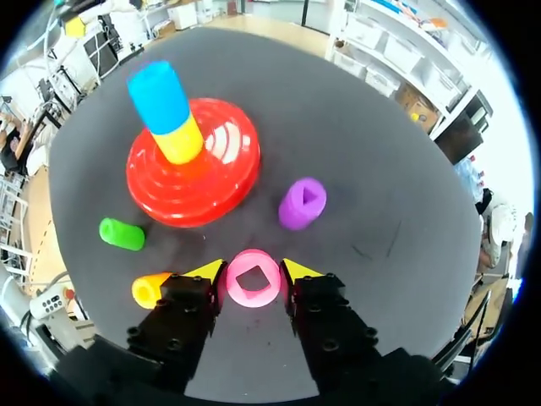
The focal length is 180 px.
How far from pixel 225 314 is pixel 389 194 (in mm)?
249

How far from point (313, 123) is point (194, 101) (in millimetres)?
168

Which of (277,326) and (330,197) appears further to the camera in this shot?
(330,197)

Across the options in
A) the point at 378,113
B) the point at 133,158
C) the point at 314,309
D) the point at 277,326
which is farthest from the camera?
the point at 378,113

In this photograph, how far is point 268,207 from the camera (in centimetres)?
18.8

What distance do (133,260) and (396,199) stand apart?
34.8cm

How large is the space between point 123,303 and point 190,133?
218 millimetres

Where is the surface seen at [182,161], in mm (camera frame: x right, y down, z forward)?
(-82, -38, 174)

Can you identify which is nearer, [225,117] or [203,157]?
[203,157]

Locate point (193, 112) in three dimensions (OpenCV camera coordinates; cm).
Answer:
(-8.6, -10.9, 20.1)

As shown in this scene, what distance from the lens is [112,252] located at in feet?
0.53

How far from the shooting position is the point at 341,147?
0.714 ft

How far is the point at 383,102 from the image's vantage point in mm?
267

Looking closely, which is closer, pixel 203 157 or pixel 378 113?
pixel 203 157

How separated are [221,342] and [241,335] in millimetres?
24

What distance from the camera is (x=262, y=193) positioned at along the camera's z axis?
193mm

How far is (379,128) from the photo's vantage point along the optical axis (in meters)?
0.24

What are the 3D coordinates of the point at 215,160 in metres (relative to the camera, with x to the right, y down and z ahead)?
(-0.046, -0.038, 0.177)

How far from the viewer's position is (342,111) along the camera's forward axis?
24.3cm

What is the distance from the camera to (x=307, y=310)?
6.3 cm

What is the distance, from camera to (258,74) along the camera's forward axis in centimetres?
26.7

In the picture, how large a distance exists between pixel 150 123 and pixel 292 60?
32.9 cm

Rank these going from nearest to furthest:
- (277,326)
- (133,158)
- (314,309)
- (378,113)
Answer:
(314,309), (277,326), (133,158), (378,113)
